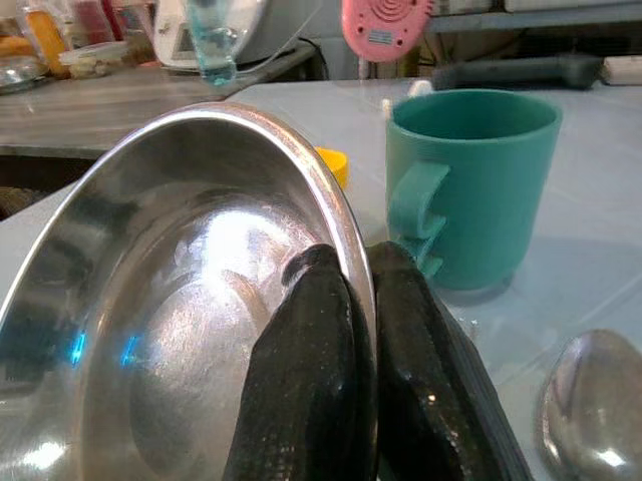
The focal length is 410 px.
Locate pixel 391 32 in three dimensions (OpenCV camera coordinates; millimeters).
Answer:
(107, -291, 582)

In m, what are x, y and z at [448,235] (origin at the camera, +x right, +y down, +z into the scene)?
(0.059, 0.001, 0.183)

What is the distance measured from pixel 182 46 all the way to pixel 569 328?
895 mm

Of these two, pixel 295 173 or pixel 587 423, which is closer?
pixel 295 173

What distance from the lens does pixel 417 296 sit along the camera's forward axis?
70 millimetres

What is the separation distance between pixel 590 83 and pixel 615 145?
180mm

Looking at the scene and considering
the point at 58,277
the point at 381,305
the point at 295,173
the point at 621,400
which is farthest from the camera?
the point at 58,277

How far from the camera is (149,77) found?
2.951 feet

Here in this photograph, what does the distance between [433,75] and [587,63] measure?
179mm

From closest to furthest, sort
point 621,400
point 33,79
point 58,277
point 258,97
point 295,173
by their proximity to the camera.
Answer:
point 295,173
point 621,400
point 58,277
point 258,97
point 33,79

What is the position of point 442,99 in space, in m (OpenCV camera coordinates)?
(0.069, -0.074, 0.222)

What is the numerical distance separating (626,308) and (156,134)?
231 mm

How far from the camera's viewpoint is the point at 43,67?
98.8cm

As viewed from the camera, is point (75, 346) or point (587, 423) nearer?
point (587, 423)

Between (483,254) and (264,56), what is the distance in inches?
31.42

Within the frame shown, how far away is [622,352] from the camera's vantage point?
0.152 metres

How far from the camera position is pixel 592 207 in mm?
283

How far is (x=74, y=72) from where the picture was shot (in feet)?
3.274

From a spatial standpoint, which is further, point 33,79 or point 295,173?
point 33,79

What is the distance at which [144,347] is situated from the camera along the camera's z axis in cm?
15.8

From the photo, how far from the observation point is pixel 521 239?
0.192 meters

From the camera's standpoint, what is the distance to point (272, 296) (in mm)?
128

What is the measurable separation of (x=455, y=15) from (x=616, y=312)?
1.776 feet
